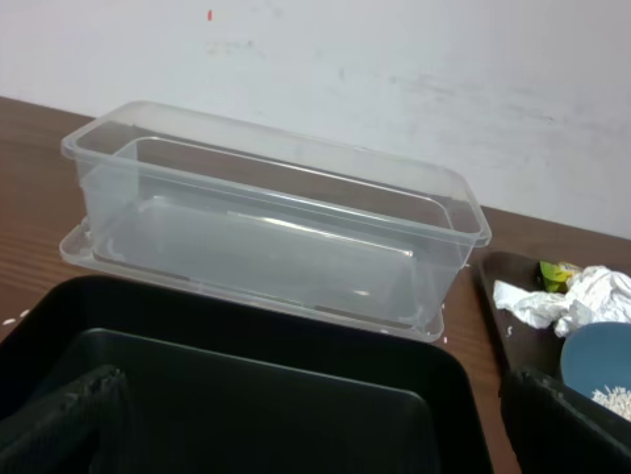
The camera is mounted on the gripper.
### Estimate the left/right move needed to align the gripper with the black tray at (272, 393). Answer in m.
0.027 left

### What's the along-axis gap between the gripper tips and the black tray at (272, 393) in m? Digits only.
0.136

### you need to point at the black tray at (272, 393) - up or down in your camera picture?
down

